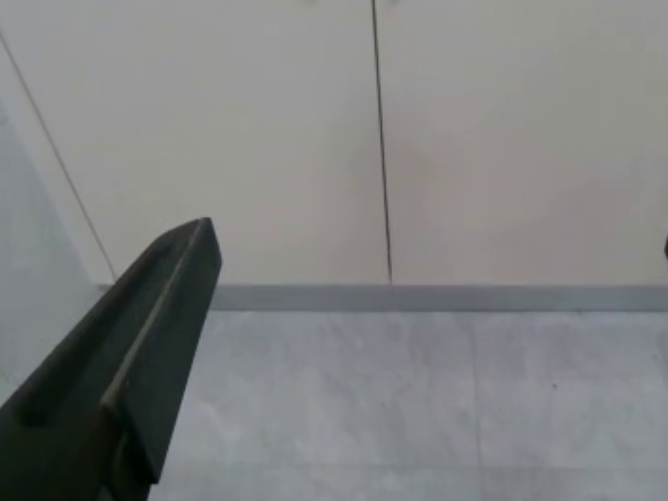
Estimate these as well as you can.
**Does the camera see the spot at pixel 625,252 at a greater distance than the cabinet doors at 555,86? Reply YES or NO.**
YES

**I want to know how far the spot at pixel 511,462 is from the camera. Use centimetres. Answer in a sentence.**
From where the picture was taken, the spot at pixel 511,462 is about 82.0 centimetres away.

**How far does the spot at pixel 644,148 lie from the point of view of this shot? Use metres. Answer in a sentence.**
Looking through the camera, the spot at pixel 644,148 is about 0.732 metres away.

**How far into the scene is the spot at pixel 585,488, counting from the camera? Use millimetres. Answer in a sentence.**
The z-distance from the camera to the spot at pixel 585,488 is 779 millimetres.

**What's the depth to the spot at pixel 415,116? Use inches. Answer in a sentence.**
Looking through the camera, the spot at pixel 415,116 is about 29.2 inches away.

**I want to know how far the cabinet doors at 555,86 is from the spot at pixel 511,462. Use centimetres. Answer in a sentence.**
Measured point to point, the cabinet doors at 555,86 and the spot at pixel 511,462 are 49.9 centimetres apart.

